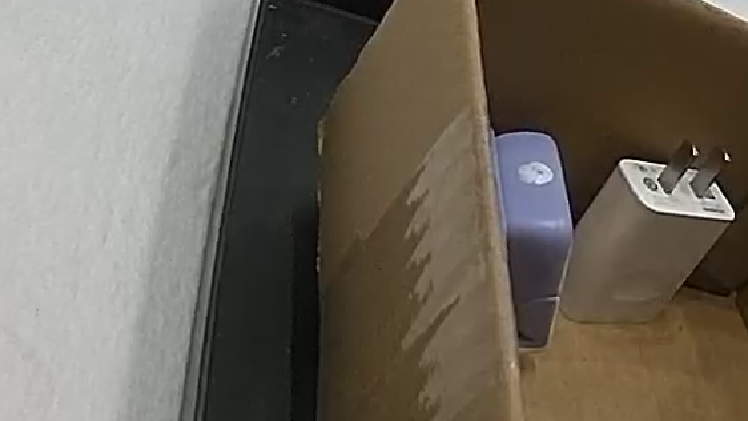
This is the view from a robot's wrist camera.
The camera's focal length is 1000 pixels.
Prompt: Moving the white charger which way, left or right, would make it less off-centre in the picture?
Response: left

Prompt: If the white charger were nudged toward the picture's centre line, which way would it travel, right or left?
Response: left

